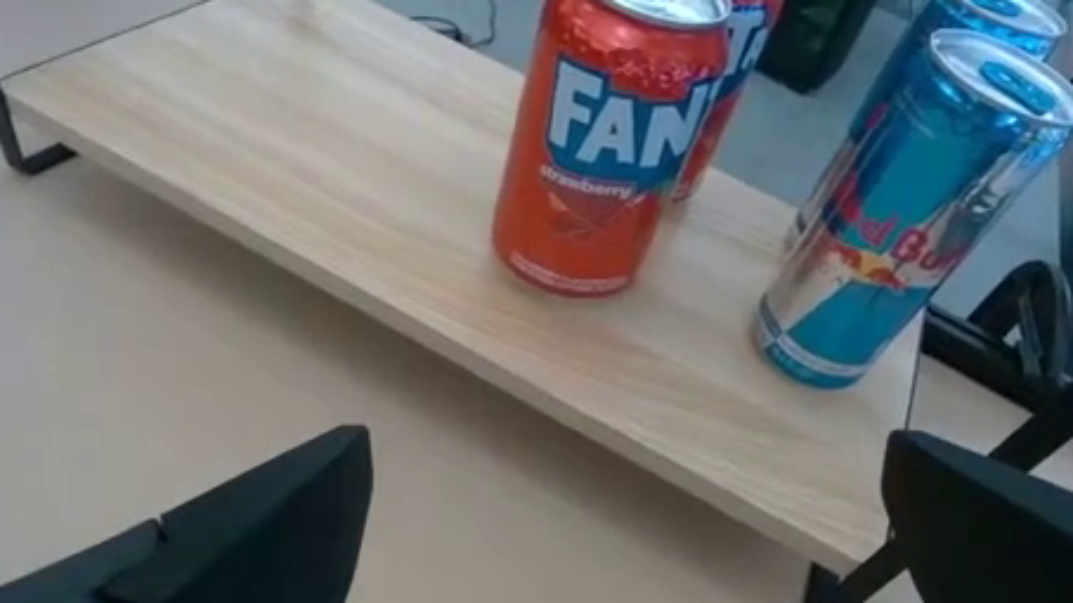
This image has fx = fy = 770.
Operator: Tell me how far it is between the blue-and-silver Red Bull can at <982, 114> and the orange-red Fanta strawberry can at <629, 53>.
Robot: approx. 4.2 inches
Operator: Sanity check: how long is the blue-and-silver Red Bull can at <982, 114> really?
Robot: approx. 5.5 inches
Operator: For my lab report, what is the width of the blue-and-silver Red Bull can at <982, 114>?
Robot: approx. 2.0 inches
